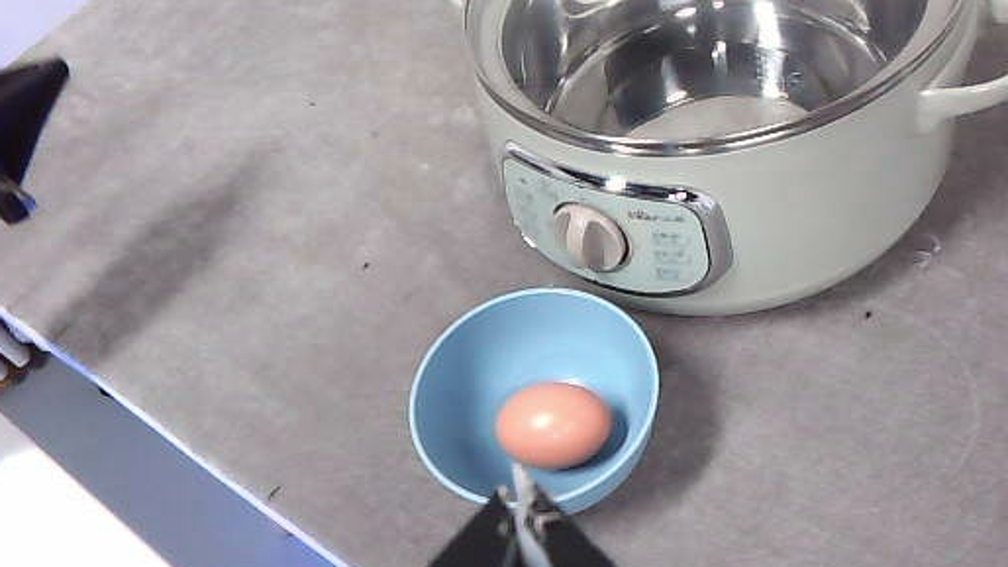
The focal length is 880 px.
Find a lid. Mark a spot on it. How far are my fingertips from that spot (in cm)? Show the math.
Where the fingertips would meet: at (520, 510), depth ≈ 13.4 cm
Lid: at (620, 53), depth ≈ 52.2 cm
Forward = object depth − fingertip depth = 52.2 − 13.4 = 38.8 cm
Right of the fingertips ≈ 5.8 cm
Down from the fingertips ≈ -19.5 cm
Straight-line distance = √(forward² + right² + down²) = √(38.8² + 5.8² + (-19.5)²) = 43.8 cm
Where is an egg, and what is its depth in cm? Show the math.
Pixel: (552, 426)
Edges: (495, 425), (610, 425)
Size in pixels = 610 − 495 = 115 px
Real size ≈ 5.8 cm
Distance from the camera = focal length × real size / size in pixels = 880 × 5.8 / 115 = 44.4 cm
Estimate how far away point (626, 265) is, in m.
0.428
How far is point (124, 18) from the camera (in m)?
0.796
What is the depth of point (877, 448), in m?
0.417
